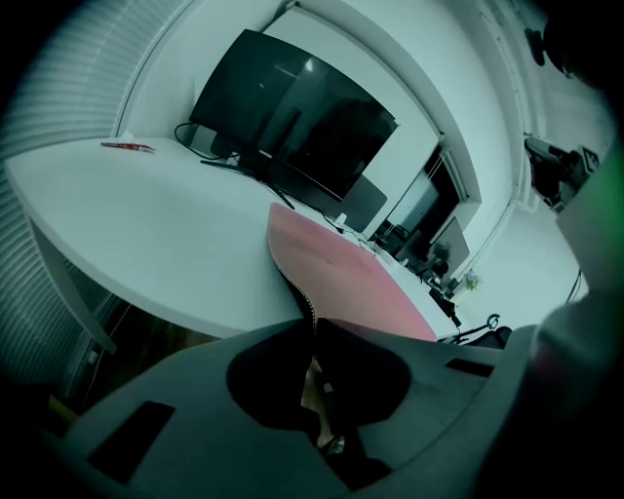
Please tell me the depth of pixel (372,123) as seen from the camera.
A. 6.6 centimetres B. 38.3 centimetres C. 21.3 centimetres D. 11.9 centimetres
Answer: B
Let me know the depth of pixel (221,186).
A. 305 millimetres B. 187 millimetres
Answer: A
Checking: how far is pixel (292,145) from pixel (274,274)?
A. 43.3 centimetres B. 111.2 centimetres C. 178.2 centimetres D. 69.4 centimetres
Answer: A
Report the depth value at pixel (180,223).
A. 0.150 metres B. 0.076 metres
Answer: A
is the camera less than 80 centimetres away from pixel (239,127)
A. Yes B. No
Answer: A
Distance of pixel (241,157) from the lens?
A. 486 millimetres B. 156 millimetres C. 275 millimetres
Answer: A
